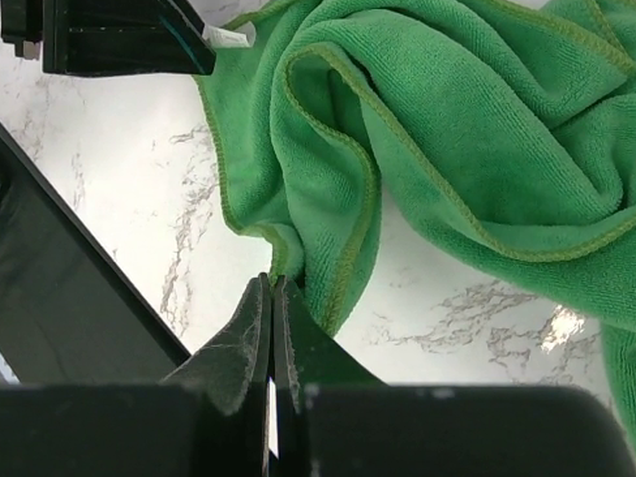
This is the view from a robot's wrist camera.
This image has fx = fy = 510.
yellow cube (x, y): yellow cube not visible
